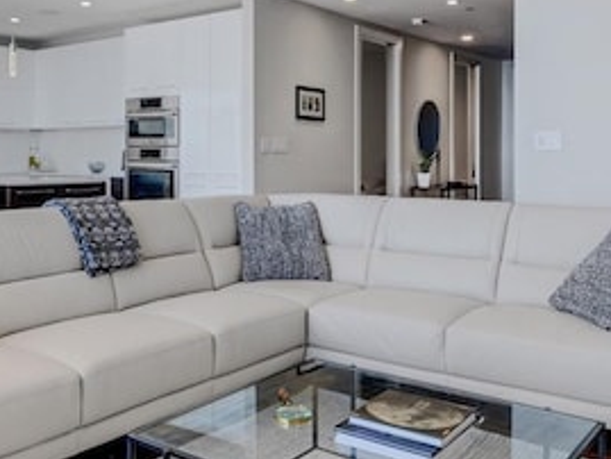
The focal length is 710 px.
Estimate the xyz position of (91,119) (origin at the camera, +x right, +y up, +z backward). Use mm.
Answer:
(-2238, 1148, -7074)

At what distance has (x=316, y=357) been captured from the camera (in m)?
3.31

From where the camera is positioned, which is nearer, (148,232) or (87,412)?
(87,412)

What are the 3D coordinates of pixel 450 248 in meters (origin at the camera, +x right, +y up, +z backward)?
(0.69, -0.08, -3.64)

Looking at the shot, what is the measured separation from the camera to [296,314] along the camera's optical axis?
324 cm

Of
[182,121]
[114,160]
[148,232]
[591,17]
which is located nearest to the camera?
[148,232]

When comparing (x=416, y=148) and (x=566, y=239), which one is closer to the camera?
(x=566, y=239)

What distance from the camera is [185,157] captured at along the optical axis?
6205mm

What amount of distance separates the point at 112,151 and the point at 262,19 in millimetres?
2561

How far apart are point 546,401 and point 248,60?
3770 mm

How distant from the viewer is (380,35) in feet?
24.4

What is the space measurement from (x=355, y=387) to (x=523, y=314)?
106 cm

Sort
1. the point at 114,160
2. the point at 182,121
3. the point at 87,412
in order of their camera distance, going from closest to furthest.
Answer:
the point at 87,412 → the point at 182,121 → the point at 114,160

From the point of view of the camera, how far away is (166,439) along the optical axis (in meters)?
1.85

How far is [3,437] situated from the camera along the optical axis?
2017mm

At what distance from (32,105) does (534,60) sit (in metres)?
5.39

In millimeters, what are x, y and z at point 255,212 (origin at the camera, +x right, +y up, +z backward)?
(-282, 100, -3818)

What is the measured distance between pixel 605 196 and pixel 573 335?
2008mm

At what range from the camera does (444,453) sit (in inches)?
74.4

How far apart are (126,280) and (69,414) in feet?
3.15

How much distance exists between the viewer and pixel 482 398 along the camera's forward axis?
90.1 inches

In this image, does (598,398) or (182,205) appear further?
(182,205)
